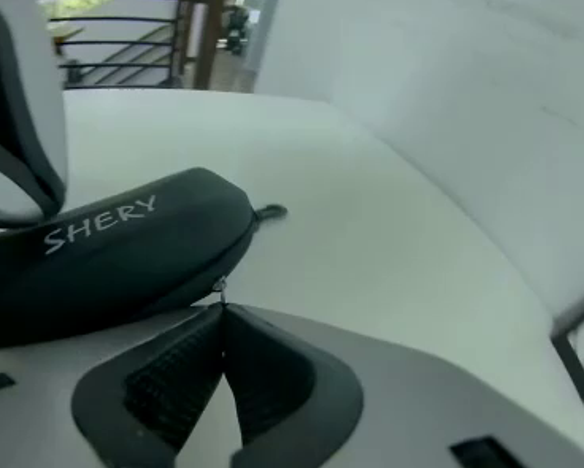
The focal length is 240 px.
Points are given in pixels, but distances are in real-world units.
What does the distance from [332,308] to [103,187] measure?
8.27 inches

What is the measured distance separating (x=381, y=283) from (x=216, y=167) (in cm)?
19.0

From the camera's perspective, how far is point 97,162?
0.581 feet

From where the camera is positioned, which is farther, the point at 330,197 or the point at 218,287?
the point at 330,197

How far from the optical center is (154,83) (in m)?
1.45

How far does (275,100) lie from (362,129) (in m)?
0.18

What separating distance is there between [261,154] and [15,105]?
0.25 metres

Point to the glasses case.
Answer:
[102, 257]

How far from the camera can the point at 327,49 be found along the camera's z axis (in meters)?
0.48

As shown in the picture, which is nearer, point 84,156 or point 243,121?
point 84,156

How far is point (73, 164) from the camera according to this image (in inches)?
6.41

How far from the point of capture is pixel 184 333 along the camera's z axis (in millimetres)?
83

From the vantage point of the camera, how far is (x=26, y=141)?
4.2cm

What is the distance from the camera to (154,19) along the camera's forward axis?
1.05 metres

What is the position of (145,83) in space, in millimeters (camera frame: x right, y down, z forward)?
(-1120, -1181, 1399)

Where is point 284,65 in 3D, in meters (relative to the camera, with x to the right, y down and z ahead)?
(0.001, -0.503, 0.620)

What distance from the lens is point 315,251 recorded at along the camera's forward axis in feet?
0.66

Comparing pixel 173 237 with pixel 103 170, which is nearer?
pixel 173 237
